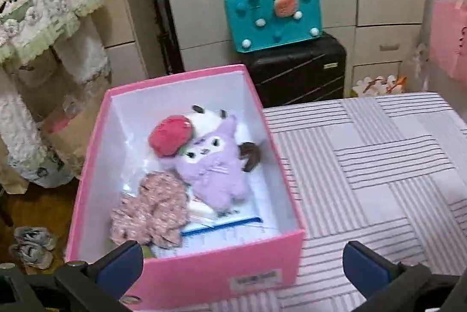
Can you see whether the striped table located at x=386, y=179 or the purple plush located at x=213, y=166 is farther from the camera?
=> The striped table
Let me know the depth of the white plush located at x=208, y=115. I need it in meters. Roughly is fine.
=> 0.42 m
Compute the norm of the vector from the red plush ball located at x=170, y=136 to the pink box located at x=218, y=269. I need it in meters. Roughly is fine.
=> 0.17 m
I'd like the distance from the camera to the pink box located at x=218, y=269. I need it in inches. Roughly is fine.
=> 10 in
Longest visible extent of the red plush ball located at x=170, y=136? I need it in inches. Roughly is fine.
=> 2 in
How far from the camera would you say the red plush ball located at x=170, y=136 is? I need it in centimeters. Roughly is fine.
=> 36 cm
